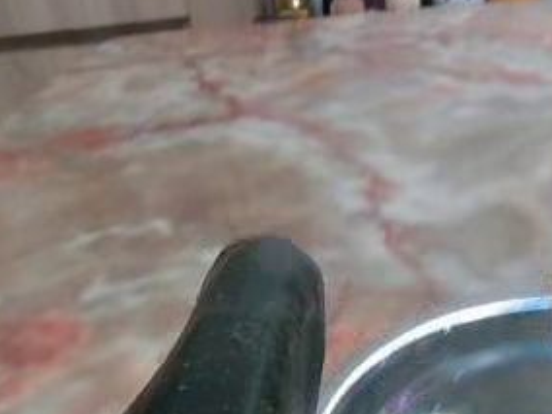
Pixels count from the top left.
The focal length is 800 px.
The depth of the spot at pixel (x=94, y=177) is 0.538 meters.
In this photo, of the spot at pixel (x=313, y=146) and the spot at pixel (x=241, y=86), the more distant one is the spot at pixel (x=241, y=86).
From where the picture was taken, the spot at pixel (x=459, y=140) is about 0.501 meters away.
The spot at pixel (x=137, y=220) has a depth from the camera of 0.462 meters.
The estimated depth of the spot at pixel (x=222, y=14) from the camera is 1.175 meters.
